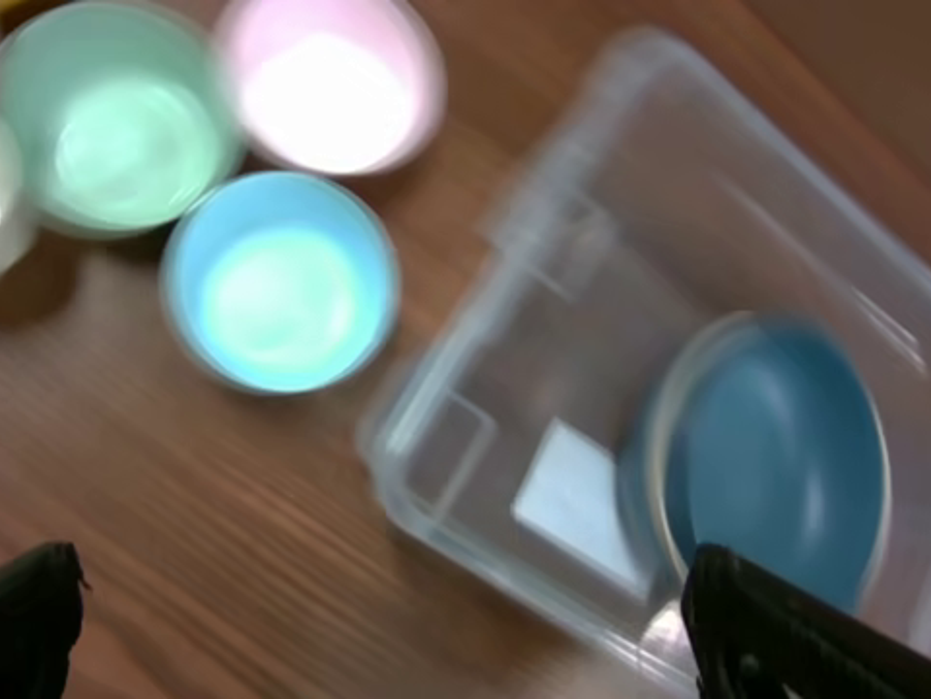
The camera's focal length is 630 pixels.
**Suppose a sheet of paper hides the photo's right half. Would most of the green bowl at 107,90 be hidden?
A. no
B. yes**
A.

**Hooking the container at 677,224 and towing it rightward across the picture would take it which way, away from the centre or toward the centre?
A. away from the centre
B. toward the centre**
A.

